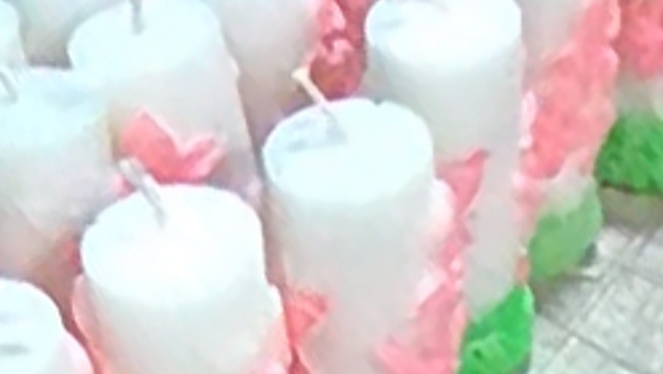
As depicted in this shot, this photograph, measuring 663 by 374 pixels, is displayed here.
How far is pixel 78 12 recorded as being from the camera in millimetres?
391

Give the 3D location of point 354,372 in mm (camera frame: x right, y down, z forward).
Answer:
(5, 41, 352)

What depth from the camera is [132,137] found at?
0.36 m

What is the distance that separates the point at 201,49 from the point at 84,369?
9.7cm

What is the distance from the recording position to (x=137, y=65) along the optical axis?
0.37 metres

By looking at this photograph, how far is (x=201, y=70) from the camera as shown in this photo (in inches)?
14.75

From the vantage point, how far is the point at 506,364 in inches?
16.62

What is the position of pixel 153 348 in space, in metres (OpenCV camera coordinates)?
(-0.036, 0.032, 0.318)

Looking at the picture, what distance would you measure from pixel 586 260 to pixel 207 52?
0.15 m

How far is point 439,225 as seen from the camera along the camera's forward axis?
342 millimetres

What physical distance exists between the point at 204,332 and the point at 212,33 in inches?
3.65

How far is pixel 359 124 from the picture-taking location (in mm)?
344

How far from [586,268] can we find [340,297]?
14.1cm

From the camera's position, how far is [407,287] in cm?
34.4

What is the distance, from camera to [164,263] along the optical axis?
1.040 ft

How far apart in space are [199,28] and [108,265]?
84 mm

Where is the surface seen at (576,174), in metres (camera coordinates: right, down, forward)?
(0.067, -0.003, 0.442)

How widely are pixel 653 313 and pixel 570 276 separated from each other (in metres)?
0.03
